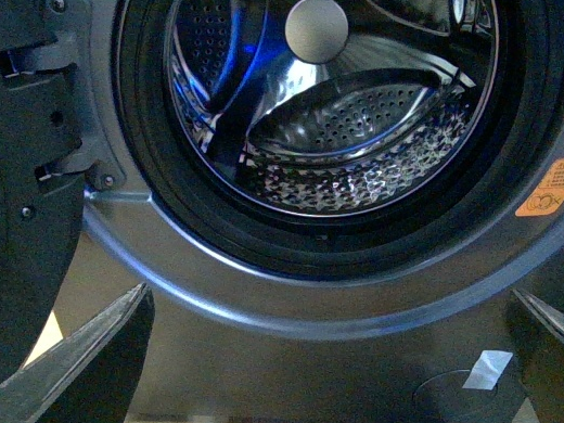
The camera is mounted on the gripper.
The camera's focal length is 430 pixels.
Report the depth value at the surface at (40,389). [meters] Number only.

0.065

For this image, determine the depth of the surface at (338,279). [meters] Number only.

0.481

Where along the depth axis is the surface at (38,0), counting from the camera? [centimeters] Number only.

31.9

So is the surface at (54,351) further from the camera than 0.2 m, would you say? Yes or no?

No.

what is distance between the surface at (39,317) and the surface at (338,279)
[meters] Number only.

0.294

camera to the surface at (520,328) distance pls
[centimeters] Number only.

9.3

